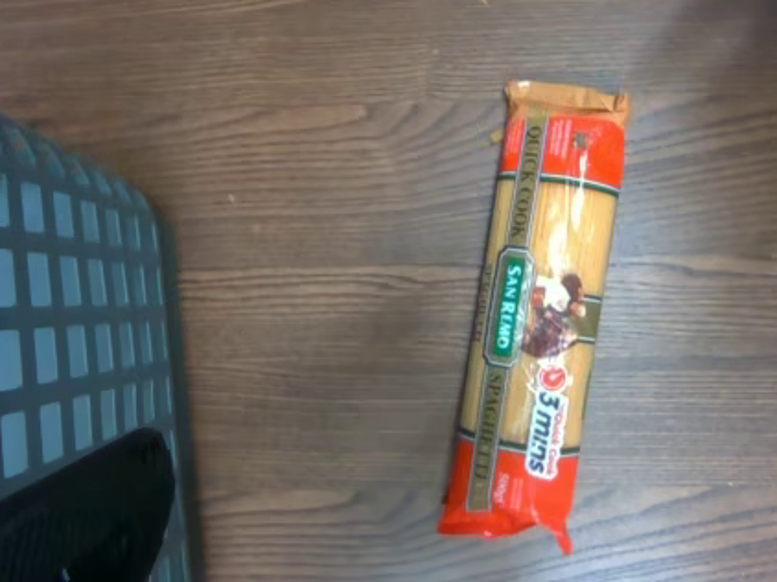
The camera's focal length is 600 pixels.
length the long packet seen at (540, 297) please
Use mm. No need to be exact.
=> Roughly 311 millimeters.
Would a ruler show the long packet seen at (540, 297) as wider than 200 millimeters?
=> Nope.
